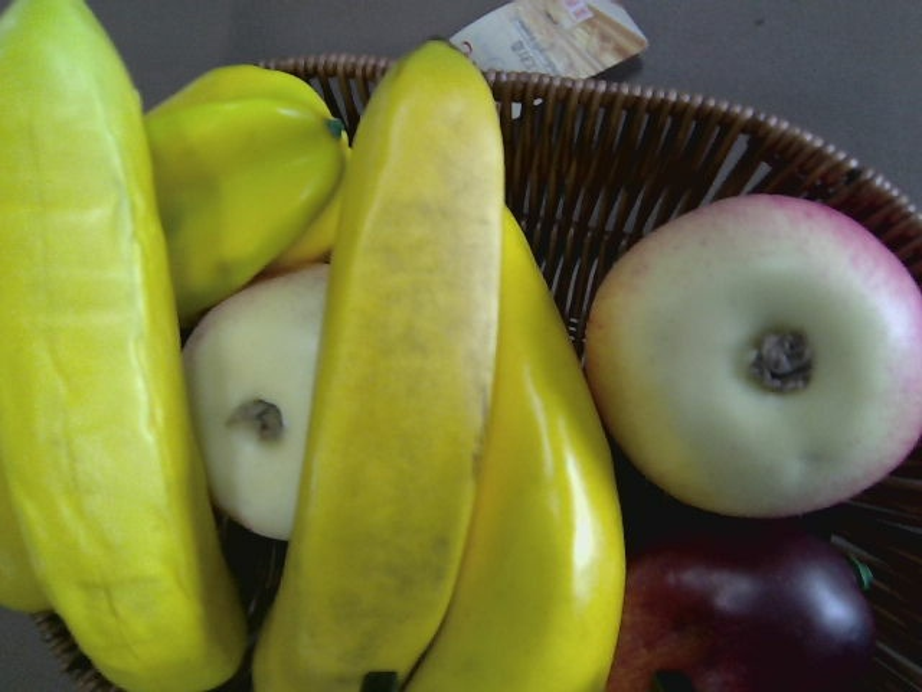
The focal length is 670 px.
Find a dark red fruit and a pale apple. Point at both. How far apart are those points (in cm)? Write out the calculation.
Dark red fruit: at (749, 620), depth ~ 15.9 cm
Pale apple: at (261, 420), depth ~ 16.5 cm
Gap in the image plane ~ 12.8 cm
Depth gap = 16.5 - 15.9 = 0.6 cm
Straight-line distance = sqrt(gap in the image plane**2 + depth gap**2) = sqrt(12.8**2 + 0.6**2) = 12.8 cm
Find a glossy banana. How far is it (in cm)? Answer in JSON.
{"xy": [549, 534], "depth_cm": 13.1}
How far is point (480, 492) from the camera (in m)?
0.135
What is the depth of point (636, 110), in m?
0.190
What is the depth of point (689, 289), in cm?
15.0
